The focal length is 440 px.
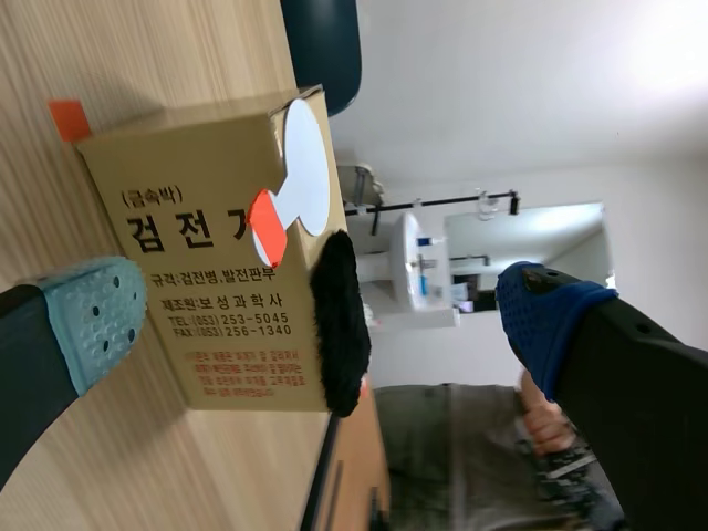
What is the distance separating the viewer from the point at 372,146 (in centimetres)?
217.3

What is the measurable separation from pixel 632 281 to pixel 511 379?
2.777ft

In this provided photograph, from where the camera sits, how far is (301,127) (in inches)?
8.66

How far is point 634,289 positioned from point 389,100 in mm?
1678

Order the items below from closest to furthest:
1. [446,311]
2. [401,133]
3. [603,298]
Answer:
[603,298] → [401,133] → [446,311]

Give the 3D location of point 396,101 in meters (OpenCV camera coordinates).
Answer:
(0.149, -0.676, 1.808)

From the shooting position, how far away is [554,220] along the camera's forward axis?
2602 millimetres

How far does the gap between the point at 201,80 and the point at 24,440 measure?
329 mm

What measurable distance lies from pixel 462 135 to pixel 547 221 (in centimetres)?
91.1

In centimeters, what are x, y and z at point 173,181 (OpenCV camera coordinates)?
(-8.9, -3.8, 20.3)

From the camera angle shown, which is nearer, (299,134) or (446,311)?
(299,134)

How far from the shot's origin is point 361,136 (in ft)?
6.799

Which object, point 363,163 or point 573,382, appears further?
point 363,163

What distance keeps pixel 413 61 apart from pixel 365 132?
51.7cm

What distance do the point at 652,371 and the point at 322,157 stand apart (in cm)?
21.3

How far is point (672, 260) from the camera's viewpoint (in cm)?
229.3

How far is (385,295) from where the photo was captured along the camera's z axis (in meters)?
2.552

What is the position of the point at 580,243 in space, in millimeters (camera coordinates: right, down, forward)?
(1354, -116, 2655)

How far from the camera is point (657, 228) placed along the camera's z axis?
2.332m

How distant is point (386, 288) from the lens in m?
2.558

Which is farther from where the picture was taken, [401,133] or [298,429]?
[401,133]

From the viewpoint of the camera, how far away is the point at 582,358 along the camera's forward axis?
0.083 metres

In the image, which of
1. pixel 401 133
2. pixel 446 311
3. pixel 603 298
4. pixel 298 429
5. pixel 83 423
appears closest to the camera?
pixel 603 298
